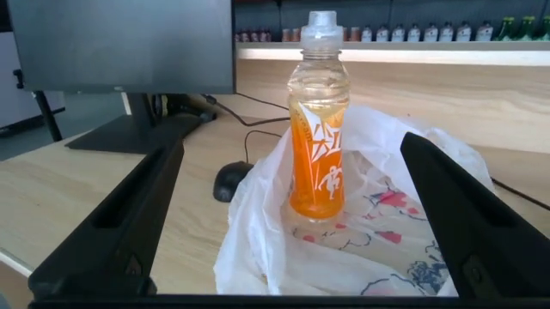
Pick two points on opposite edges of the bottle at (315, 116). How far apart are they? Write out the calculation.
Physical size ≈ 5.4 cm
Edge pixels: (290, 116), (342, 116)
Size in the image = 342 − 290 = 52 px
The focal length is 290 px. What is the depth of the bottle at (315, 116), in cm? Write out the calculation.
Depth = focal length × physical size ÷ size in the image = 290 × 5.4 ÷ 52 = 30.1 cm
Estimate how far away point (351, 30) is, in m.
1.77
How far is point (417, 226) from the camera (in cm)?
35.4
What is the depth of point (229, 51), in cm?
53.1
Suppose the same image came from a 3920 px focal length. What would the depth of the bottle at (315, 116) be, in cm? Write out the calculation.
Depth = focal length × physical size ÷ size in the image = 3920 × 5.4 ÷ 52 = 407.1 cm
